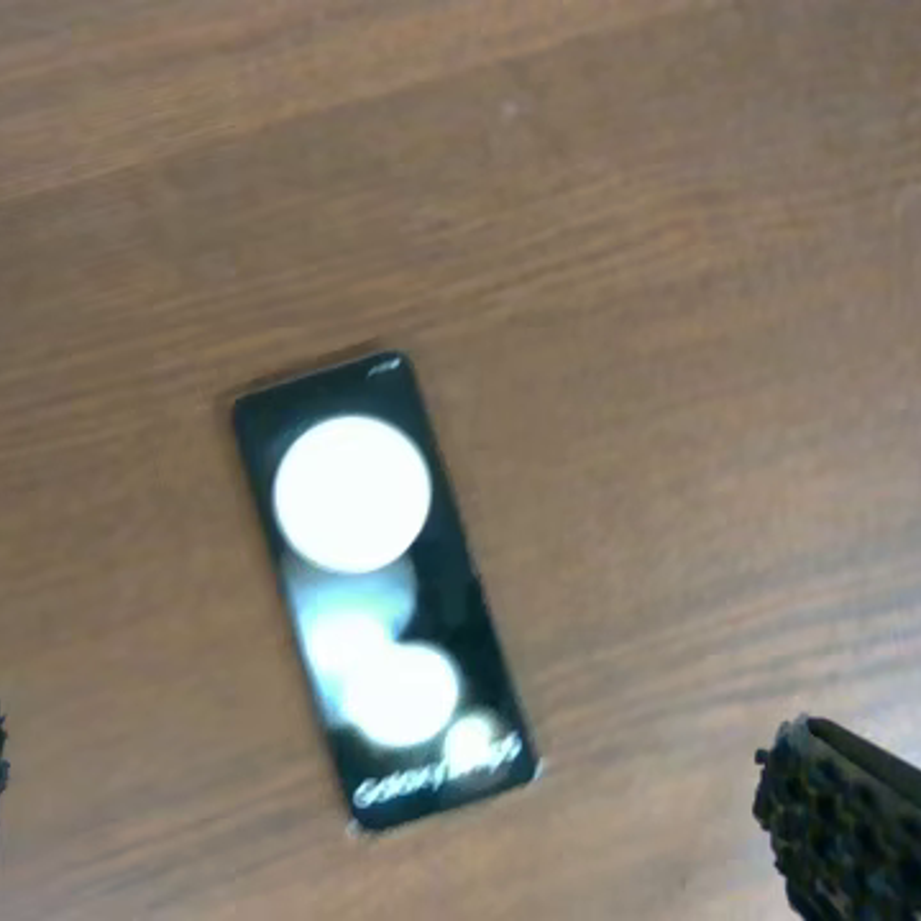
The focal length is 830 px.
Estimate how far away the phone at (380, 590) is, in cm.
29.9
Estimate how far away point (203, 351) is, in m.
0.320
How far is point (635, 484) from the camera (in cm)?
31.0
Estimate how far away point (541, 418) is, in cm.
31.4
